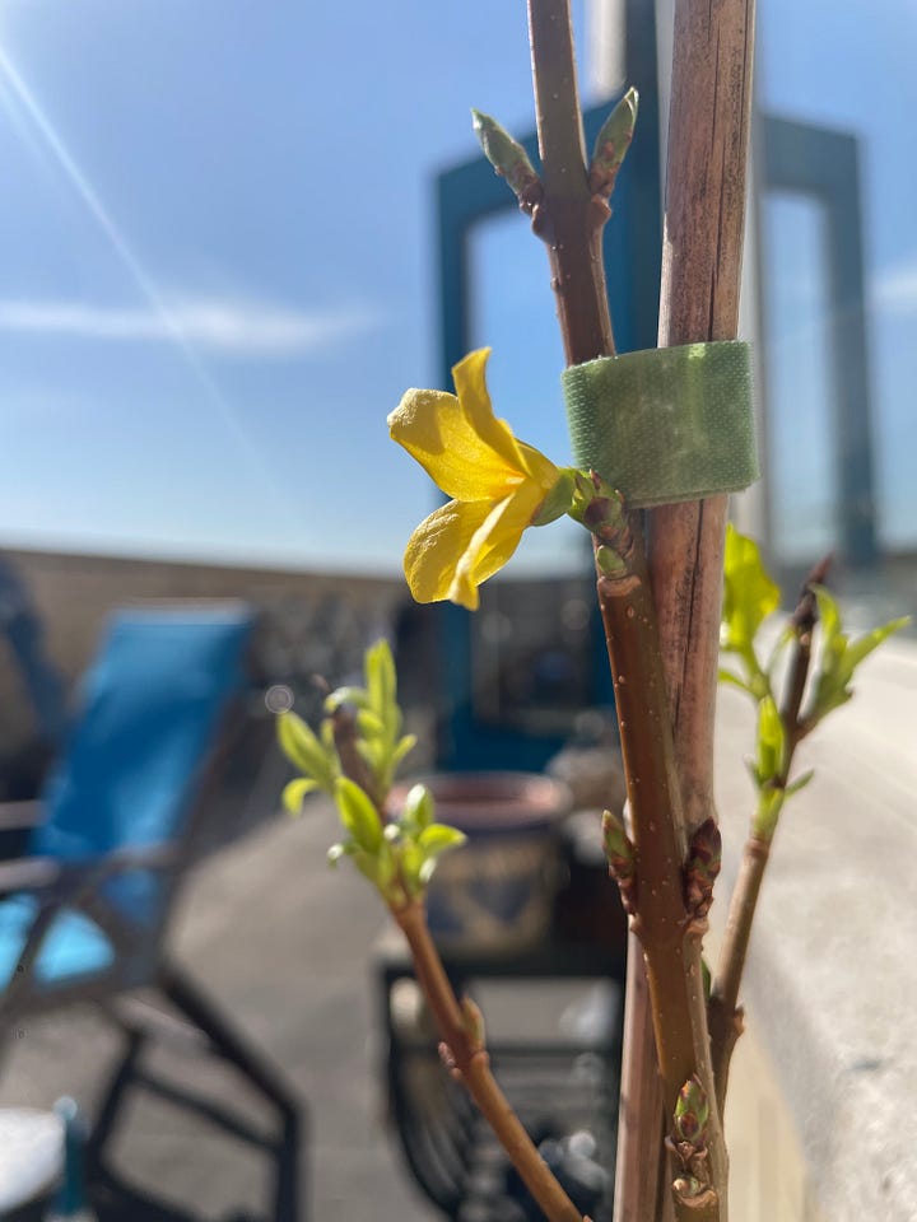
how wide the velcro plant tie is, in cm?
1.5 centimetres

